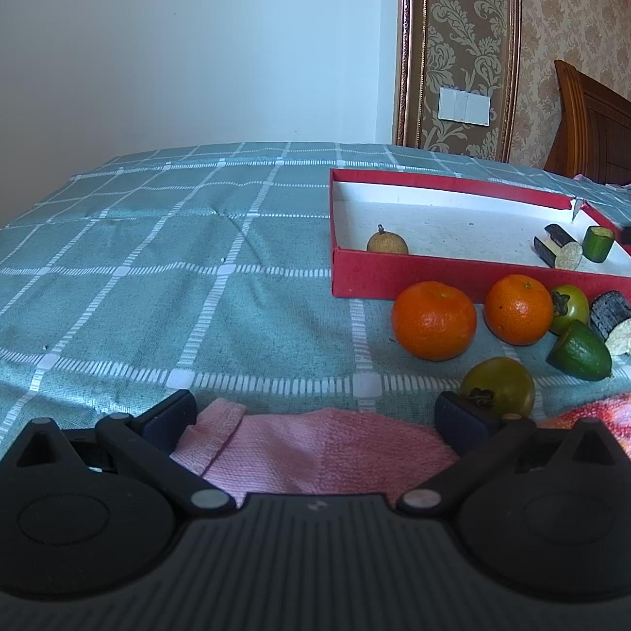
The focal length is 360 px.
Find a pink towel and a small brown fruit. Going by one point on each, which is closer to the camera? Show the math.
Pink towel: pixel (330, 450), depth ≈ 12.0 cm
Small brown fruit: pixel (381, 241), depth ≈ 23.7 cm
Compare the depths: 12.0 < 23.7
Closer to the camera: pink towel
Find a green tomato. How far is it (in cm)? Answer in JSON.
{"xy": [500, 384], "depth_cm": 13.1}
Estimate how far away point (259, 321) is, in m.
0.206
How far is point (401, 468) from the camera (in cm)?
11.1
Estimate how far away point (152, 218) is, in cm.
33.3
